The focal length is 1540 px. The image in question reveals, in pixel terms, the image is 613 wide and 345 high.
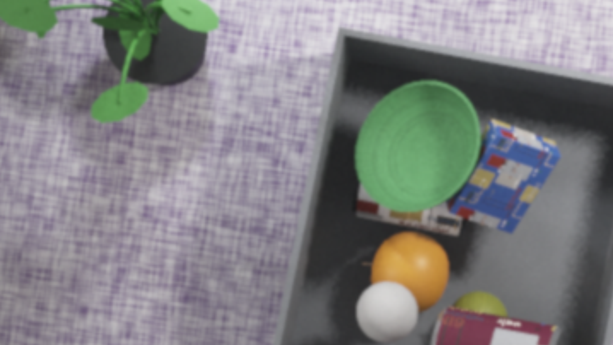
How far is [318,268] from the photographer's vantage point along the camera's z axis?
60.21 inches

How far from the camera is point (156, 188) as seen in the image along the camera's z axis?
5.098 ft

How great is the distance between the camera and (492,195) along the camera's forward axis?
1418 mm

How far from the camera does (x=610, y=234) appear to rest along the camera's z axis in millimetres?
1512

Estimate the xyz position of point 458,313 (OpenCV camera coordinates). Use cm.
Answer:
(13.9, 12.9, 140.6)

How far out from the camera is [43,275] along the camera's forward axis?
155.2 cm

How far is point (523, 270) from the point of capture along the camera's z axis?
151.4cm

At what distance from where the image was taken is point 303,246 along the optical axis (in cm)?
144.1

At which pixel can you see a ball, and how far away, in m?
[386,311], 1.401 m

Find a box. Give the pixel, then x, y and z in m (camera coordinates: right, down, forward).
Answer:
(504,176), at (0.181, 0.004, 1.408)

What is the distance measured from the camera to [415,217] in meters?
1.469

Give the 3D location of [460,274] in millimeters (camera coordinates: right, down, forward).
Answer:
(152, 101, 1518)
